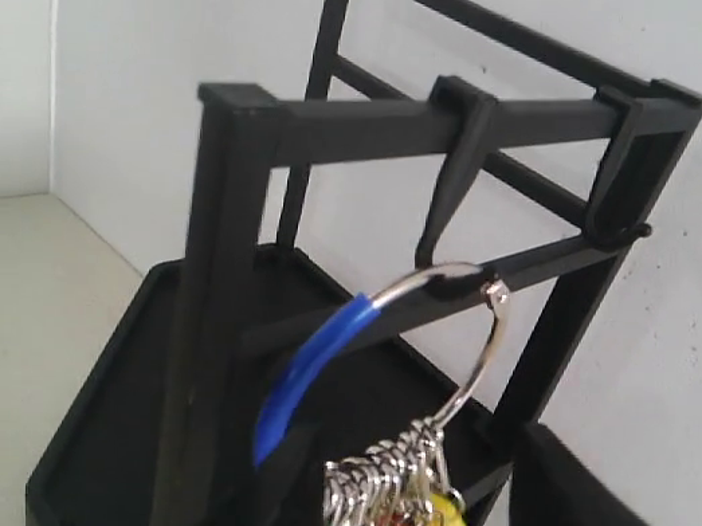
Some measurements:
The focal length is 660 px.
Along the tool's pointing axis, how far past the tip is the hook at (450, 188)? Answer in m. Tell me briefly.
Answer: About 0.064 metres.
need to line up on the hook at (450, 188), how much each way
Answer in m. Tell me briefly.
Answer: Just 0.007 metres right and 0.039 metres up.
